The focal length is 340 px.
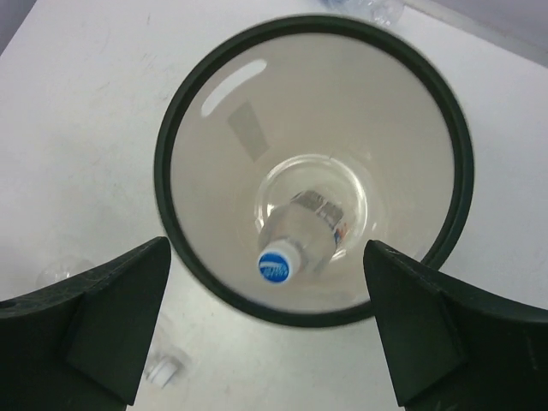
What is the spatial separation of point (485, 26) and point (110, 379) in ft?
1.879

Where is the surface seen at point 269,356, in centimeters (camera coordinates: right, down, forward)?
(-0.4, 19.4, 42.8)

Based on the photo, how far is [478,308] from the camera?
0.246 ft

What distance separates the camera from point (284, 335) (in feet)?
1.409

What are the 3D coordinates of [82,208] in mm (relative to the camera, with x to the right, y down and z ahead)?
(-275, 6, 485)

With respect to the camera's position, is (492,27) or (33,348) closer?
(33,348)

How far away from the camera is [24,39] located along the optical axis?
536 mm

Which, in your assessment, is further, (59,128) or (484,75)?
(59,128)

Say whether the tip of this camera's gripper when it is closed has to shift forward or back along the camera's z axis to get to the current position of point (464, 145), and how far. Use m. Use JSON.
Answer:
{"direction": "forward", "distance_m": 0.066}

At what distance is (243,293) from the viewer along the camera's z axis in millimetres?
212

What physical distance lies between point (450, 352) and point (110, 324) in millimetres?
89

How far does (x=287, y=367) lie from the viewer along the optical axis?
423mm

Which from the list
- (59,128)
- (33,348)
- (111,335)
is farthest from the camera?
(59,128)

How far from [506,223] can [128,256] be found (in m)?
0.454

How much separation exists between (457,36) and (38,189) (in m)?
0.638

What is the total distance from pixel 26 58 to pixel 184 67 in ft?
0.875

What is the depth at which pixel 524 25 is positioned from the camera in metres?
0.434

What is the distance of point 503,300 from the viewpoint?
0.079 meters

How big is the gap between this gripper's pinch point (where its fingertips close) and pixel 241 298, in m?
0.072

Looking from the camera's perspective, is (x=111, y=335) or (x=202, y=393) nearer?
(x=111, y=335)

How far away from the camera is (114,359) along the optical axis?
0.318ft

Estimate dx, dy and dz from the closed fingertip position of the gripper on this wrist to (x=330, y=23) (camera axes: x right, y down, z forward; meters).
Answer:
(0.043, -0.143, 0.081)

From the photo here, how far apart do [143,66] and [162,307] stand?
0.354 meters

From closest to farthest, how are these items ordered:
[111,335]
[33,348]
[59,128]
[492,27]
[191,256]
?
[33,348] < [111,335] < [191,256] < [492,27] < [59,128]

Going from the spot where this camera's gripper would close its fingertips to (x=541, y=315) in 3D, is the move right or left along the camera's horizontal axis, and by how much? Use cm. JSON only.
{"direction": "right", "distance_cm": 6.0}

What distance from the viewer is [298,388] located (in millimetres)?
418

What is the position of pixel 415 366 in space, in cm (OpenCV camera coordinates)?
(4.2, 4.7, 9.7)
